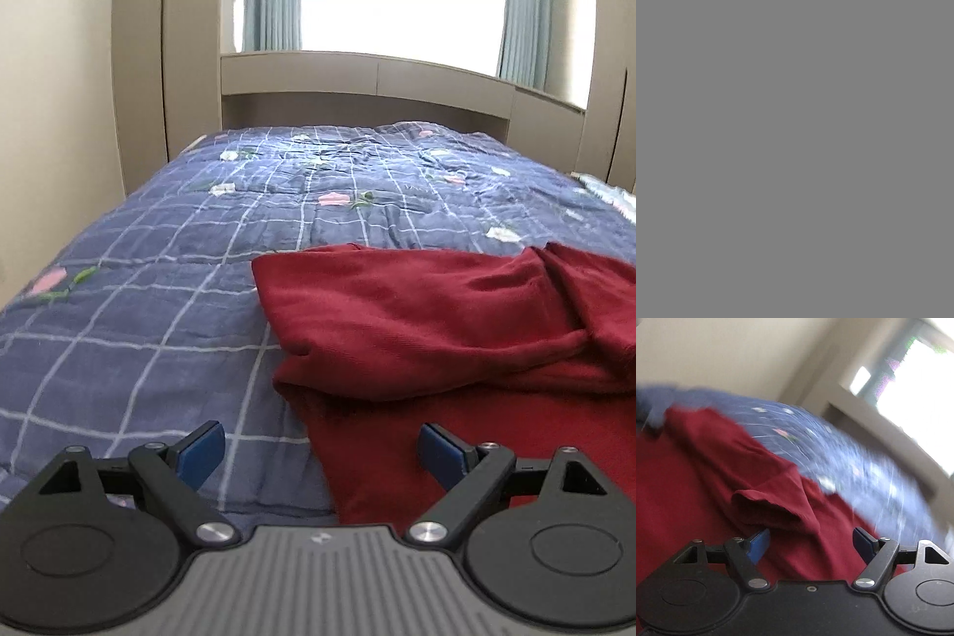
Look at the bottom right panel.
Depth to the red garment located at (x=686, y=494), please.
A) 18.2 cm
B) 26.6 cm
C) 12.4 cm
A
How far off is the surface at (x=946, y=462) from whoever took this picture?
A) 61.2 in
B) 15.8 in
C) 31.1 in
A
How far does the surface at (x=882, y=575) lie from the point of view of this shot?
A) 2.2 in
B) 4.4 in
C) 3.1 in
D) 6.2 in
A
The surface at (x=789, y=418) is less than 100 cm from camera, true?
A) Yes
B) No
A
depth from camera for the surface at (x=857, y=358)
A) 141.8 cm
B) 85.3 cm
A
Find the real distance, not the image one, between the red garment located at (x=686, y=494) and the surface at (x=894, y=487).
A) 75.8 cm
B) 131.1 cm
A
